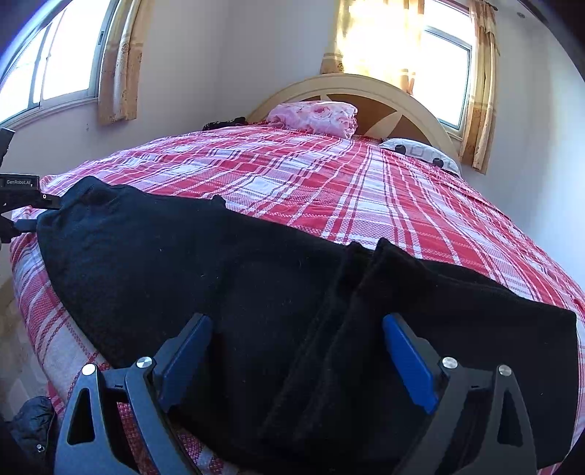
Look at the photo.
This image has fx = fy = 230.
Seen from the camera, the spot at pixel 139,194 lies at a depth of 203 millimeters.
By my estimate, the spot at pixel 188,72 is 1310 millimeters from the camera.
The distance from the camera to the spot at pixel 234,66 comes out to 1514 millimeters.
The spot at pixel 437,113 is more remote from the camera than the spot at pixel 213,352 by 1236 millimeters.
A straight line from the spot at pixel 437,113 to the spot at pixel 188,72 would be 2129 millimeters long.
